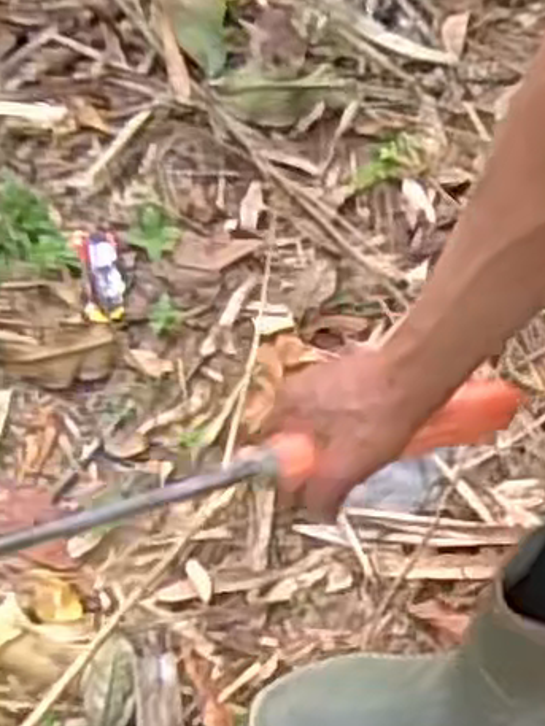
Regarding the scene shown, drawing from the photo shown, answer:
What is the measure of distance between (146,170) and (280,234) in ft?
0.558

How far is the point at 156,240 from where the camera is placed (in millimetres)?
1161

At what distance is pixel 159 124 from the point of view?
121.5 centimetres

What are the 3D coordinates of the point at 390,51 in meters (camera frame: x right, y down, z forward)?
(0.133, -0.360, 1.286)

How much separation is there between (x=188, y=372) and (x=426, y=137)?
1.255 ft

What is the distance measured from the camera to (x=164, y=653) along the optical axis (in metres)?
0.936

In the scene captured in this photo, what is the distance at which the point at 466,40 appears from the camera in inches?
50.81

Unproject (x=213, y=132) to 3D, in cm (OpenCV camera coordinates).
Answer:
(-6.7, -25.6, 121.9)

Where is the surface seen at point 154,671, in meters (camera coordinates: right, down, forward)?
(-0.101, 0.261, 0.928)

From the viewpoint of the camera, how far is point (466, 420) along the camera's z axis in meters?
0.617

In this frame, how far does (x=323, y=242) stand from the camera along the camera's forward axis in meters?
1.165

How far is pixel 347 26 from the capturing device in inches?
51.19

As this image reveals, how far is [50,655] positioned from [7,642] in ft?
0.133

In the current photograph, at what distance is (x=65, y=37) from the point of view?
128.5cm

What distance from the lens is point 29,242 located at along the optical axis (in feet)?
3.774

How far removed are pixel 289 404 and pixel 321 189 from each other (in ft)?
2.050
